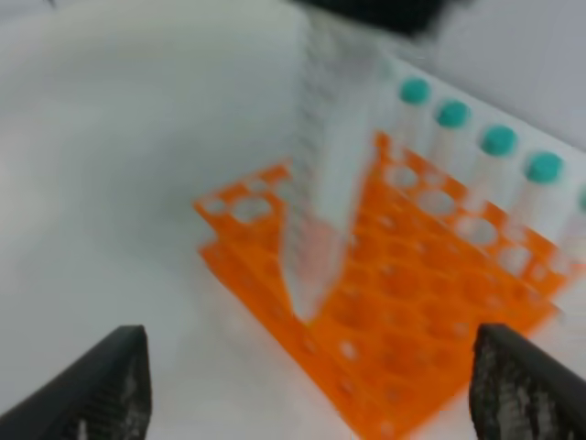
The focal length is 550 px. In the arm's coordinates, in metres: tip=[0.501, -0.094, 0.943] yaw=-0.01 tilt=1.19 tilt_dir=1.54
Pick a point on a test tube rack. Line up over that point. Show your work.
Test tube rack: at (413, 316)
Spot straight below the gripper: below the image
Error right in the image ≈ 0.076 m
Error up in the image ≈ 0.131 m
Image right, in the arm's axes = (cos(yaw), sin(yaw)) = (cos(-0.01), sin(-0.01)) = (1.000, -0.010)
Image up, in the arm's axes = (-sin(yaw), cos(yaw)) = (0.010, 1.000)
Move = error right · image right + error up · image up = 0.076 · (1.000, -0.010) + 0.131 · (0.010, 1.000) = (0.077, 0.130) m
New position = tip + move = (0.501, -0.094) + (0.077, 0.130) = (0.578, 0.036) m
Distance to move = √(0.077² + 0.130²) = 0.151 m
Lined up before moving (within 0.02 m)? 0.151 ≥ 0.02, so no
